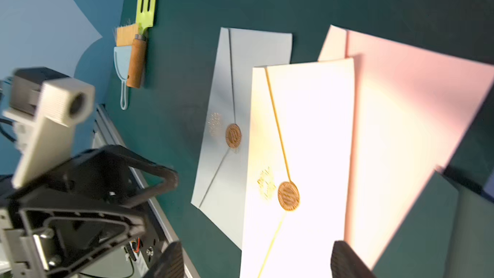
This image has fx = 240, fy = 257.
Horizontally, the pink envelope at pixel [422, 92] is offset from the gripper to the right.
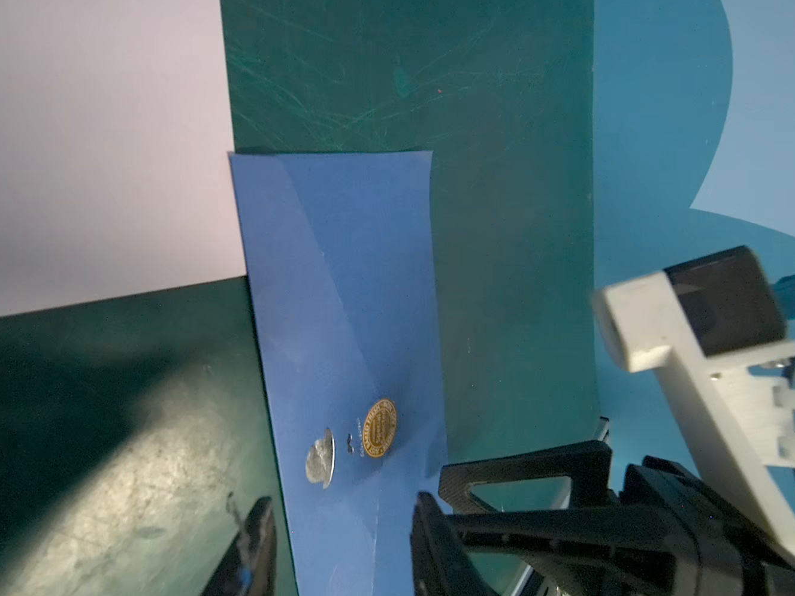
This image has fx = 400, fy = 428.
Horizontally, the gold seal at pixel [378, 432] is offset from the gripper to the right.
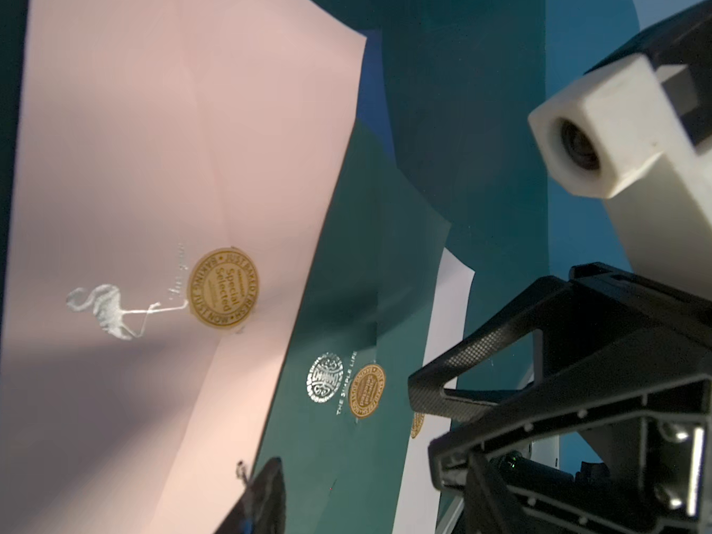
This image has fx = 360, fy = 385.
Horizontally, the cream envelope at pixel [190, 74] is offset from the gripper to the left.
